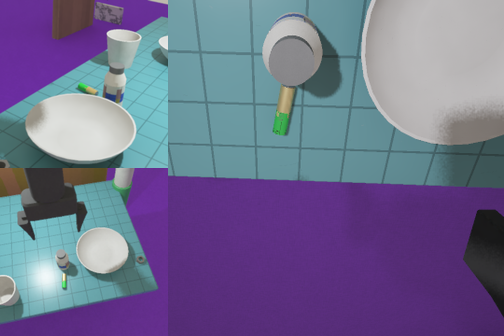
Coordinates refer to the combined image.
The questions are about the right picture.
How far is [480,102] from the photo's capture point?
0.311 m

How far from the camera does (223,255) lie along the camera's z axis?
1.476 meters

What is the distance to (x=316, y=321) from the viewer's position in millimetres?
1826

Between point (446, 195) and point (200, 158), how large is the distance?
4.069 ft

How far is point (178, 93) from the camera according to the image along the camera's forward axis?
28.7 cm

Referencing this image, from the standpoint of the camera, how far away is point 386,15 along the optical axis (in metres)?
0.257

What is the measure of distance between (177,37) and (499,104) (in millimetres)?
299

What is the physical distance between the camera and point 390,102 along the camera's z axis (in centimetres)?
28.7

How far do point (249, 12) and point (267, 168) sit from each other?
0.160 m

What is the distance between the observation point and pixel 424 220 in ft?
4.810

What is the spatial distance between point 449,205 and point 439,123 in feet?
3.957

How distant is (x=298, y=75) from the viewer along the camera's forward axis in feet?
0.666

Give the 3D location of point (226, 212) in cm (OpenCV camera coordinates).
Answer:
(-49.6, 20.1, 133.5)

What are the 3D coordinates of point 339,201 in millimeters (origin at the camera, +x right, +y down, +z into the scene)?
(13, 145, 1361)
